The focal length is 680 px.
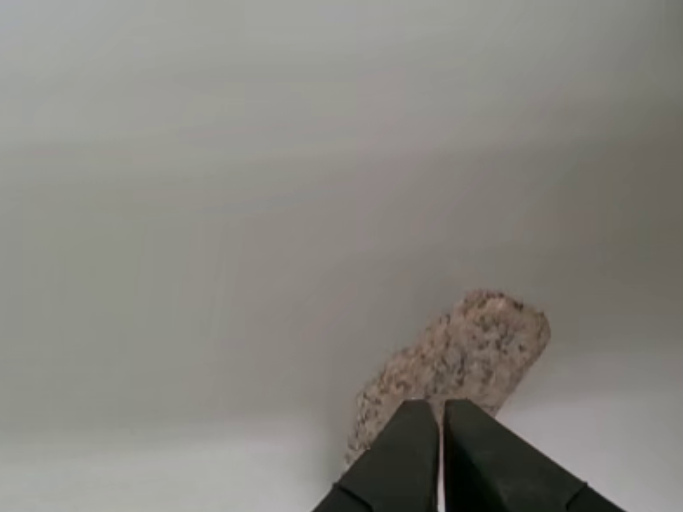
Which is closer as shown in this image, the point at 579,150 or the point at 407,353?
the point at 407,353

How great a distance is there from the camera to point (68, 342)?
0.625ft

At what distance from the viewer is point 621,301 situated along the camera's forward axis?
0.202 metres

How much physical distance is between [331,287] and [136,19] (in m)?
0.102

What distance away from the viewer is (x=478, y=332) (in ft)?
0.520

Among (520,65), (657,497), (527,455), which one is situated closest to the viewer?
(527,455)

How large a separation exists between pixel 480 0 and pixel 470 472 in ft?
0.610

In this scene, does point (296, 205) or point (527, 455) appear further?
point (296, 205)

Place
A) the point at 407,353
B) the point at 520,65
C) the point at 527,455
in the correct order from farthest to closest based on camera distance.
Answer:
1. the point at 520,65
2. the point at 407,353
3. the point at 527,455

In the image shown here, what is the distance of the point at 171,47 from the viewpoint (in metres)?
0.216

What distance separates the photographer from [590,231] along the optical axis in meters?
0.208

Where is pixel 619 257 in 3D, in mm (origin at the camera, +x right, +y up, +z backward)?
(85, -1, -206)

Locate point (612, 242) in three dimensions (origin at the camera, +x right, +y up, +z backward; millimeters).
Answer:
(83, 4, -207)

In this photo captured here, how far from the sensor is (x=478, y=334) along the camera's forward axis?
6.24 inches

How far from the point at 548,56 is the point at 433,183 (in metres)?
0.058

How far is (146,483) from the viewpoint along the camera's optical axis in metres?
0.180

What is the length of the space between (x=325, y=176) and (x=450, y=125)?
0.042 m

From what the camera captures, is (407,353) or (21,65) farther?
(21,65)

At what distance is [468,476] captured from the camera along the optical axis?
79mm

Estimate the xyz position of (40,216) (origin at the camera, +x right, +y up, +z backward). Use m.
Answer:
(-0.086, 0.011, -0.199)

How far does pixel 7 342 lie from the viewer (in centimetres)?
18.7

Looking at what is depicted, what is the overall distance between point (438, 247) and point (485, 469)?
13.2 centimetres

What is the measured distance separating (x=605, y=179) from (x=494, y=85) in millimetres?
46
